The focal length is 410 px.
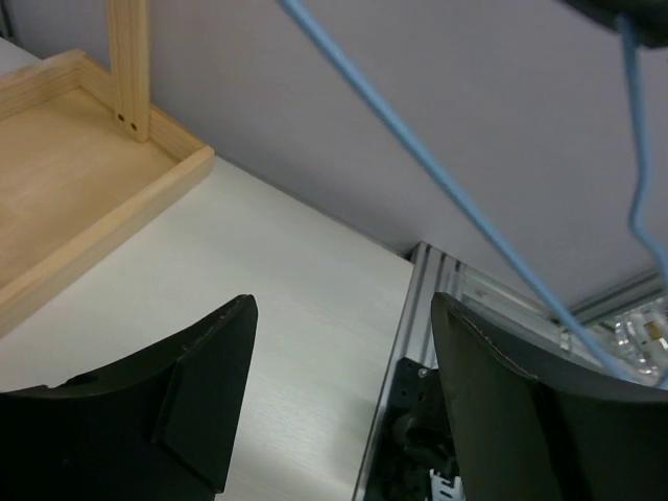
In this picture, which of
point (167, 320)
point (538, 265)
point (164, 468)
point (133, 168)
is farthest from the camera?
point (538, 265)

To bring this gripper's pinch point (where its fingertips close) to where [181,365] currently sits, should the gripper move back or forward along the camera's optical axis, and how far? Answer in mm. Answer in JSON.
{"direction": "back", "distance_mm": 65}

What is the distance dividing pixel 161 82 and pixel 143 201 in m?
0.240

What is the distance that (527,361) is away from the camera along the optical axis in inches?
3.30

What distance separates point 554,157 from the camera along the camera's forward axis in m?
0.510

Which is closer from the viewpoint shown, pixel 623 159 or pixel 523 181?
pixel 623 159

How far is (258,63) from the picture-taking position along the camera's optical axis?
0.537 meters

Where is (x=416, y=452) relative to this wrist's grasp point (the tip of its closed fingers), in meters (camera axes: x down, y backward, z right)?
(0.179, -0.249, 0.075)

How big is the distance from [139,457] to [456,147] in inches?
21.22

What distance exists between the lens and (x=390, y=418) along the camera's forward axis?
49.7cm

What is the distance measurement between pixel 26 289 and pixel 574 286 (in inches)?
29.17

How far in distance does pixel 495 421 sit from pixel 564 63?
46.4 centimetres

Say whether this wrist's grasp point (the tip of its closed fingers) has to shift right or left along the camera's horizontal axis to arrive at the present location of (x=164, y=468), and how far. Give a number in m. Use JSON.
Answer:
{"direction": "left", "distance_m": 0.034}

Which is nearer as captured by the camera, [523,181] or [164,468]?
[164,468]

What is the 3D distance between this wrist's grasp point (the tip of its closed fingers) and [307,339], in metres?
0.382

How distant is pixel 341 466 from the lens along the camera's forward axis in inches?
17.99

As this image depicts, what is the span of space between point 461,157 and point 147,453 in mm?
545

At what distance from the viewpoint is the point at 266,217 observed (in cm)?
59.0

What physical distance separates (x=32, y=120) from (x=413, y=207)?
0.536 metres

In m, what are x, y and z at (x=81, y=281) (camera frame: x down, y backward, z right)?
(0.033, -0.449, -0.286)

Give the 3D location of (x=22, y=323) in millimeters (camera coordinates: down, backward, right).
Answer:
(73, -407, -320)

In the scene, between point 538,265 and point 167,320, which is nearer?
point 167,320

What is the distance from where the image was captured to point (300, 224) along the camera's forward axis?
607mm

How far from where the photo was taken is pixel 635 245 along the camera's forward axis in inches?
22.49

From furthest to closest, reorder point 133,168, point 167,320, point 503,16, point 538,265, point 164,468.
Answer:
point 538,265 → point 133,168 → point 167,320 → point 503,16 → point 164,468

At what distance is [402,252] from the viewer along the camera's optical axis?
0.724 metres

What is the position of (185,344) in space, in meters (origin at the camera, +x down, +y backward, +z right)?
(0.022, -0.096, -0.036)
